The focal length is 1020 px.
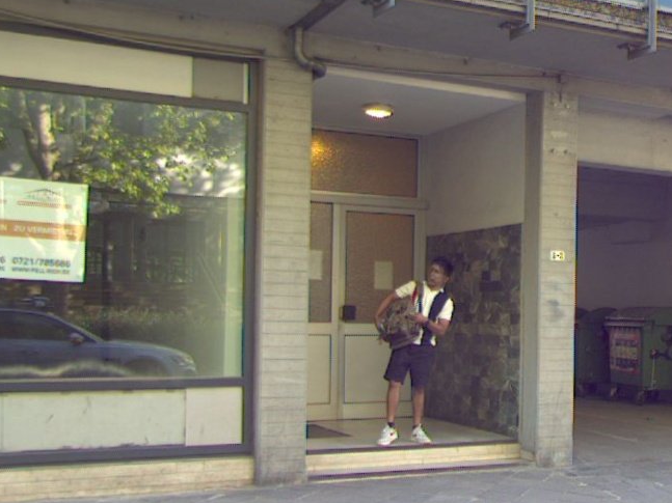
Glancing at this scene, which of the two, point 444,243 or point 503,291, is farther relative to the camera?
point 444,243

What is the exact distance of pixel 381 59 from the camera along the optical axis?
8824 millimetres

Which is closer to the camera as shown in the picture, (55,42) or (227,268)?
(55,42)

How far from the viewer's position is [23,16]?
8.05 m

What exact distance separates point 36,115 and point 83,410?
2.79 metres

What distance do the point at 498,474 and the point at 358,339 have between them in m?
3.19

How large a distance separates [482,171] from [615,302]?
6098 mm

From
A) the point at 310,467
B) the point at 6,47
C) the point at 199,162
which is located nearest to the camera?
the point at 6,47

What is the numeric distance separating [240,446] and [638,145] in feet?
16.5

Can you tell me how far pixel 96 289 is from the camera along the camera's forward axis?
1777cm

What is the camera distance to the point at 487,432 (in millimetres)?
9417

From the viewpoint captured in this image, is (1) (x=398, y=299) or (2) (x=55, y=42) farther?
(1) (x=398, y=299)

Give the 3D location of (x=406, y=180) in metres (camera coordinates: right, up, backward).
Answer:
(0.83, 0.77, -11.76)

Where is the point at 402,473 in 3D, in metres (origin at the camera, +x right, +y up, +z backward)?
(0.57, -1.81, -8.63)

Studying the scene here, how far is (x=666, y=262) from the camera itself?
1582 cm

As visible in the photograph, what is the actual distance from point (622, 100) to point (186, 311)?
4.65 metres

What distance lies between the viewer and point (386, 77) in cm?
920

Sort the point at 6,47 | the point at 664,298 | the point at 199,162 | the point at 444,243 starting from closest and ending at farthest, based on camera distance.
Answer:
1. the point at 6,47
2. the point at 199,162
3. the point at 444,243
4. the point at 664,298

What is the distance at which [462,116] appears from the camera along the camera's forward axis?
1067 centimetres

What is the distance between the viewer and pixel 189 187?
10.2 metres

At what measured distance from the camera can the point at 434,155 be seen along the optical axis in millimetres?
11343

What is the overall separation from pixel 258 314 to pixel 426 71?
252 centimetres

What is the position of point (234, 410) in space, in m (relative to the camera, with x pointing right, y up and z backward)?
(-0.78, -1.23, -8.46)
